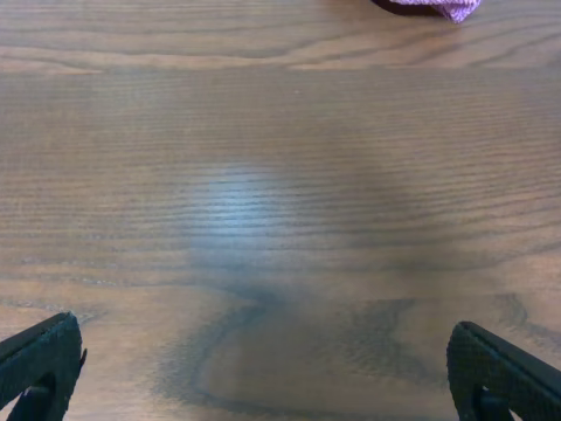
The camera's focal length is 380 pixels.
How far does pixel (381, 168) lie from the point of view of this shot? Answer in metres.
approx. 0.242 metres

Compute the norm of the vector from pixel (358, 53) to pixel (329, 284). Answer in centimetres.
approx. 19.3 centimetres

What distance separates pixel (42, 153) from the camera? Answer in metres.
approx. 0.230 metres

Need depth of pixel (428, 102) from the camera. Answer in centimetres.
approx. 27.6 centimetres

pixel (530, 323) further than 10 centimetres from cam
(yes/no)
yes

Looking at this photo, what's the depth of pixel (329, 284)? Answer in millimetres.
approx. 201 millimetres

